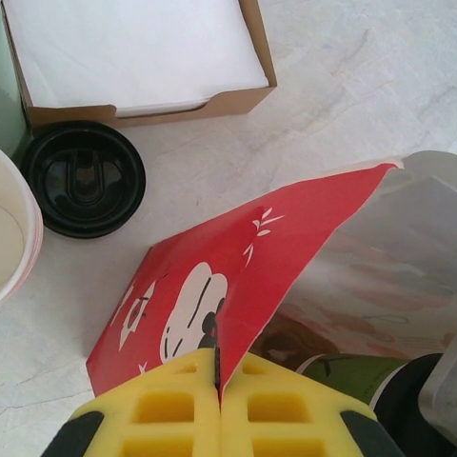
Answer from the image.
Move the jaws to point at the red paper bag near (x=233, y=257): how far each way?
right by 0.2 inches, up by 0.5 inches
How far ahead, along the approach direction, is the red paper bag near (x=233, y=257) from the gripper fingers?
1.4 inches
